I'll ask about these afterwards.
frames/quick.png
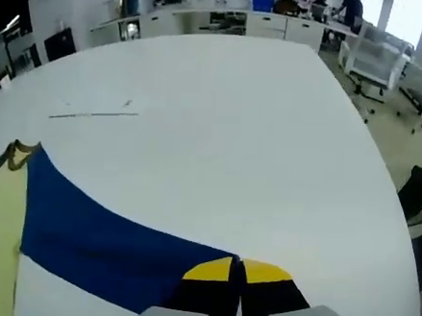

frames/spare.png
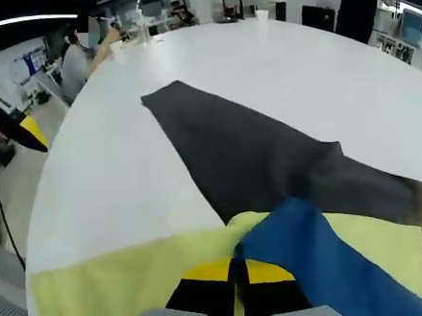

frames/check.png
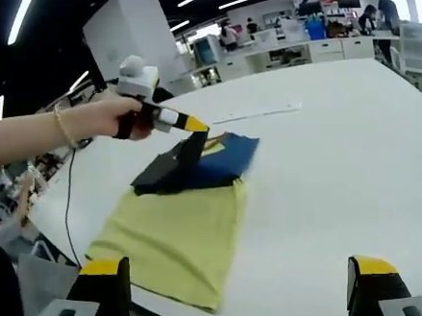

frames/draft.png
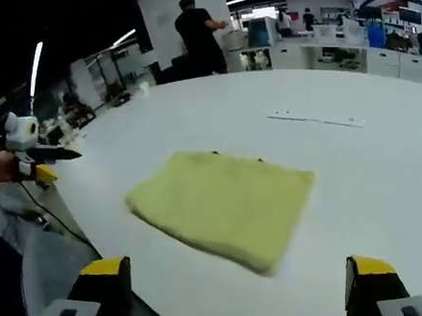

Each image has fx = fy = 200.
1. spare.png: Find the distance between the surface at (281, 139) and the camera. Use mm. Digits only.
220
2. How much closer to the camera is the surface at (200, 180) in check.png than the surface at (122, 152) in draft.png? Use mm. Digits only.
296
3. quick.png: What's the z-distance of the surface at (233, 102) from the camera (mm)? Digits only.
365
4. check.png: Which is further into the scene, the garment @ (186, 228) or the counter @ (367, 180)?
garment
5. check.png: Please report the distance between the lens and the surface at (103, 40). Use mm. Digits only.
2641
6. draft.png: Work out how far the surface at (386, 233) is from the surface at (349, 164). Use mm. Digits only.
174
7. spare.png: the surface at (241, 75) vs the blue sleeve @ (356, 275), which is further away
surface at (241, 75)
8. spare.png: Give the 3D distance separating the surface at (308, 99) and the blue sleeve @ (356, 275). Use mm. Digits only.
260
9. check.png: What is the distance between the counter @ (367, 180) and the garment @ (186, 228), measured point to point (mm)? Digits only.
316
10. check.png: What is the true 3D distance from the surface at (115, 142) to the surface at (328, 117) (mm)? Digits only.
1090
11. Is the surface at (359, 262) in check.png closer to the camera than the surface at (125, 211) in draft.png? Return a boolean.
True
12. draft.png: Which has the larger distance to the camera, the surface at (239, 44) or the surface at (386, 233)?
surface at (239, 44)
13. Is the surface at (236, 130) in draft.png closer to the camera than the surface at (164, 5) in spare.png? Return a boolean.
True
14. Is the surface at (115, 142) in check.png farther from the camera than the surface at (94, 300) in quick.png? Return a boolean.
True
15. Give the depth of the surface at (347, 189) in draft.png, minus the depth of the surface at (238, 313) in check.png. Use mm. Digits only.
109
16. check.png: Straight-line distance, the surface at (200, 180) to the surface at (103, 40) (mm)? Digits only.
3515
